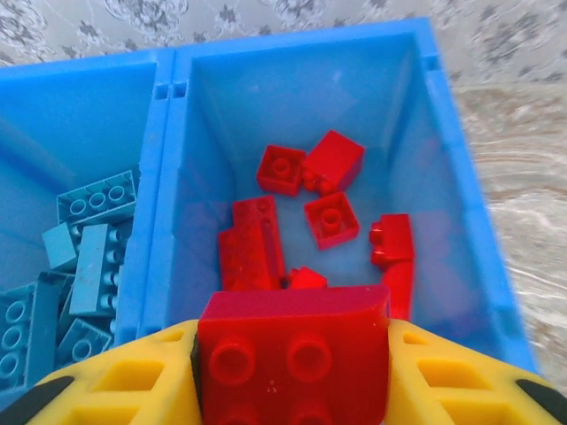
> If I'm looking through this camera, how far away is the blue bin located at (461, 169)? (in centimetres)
16.0 cm.
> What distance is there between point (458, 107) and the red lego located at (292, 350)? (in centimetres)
30.6 cm.
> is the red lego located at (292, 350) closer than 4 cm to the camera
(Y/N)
N.
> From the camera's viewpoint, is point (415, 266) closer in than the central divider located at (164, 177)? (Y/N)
N.
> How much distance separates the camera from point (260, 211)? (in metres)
0.257 m.
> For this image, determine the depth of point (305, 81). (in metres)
0.227 m.
